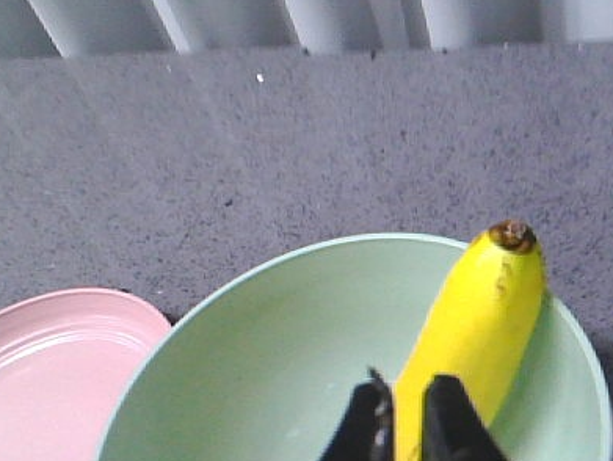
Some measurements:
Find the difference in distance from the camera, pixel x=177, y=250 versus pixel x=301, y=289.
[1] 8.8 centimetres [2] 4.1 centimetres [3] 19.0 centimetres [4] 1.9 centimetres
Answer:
3
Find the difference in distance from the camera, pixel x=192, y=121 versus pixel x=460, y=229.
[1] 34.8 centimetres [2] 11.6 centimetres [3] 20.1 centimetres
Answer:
3
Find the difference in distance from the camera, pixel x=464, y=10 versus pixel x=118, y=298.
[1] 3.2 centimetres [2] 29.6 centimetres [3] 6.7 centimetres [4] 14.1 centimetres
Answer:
4
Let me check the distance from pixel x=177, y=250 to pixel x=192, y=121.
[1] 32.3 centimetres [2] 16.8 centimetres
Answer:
2
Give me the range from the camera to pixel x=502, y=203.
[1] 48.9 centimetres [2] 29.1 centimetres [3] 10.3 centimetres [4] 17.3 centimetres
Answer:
1
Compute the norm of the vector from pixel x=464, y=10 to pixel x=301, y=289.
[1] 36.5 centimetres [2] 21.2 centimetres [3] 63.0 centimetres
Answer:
1
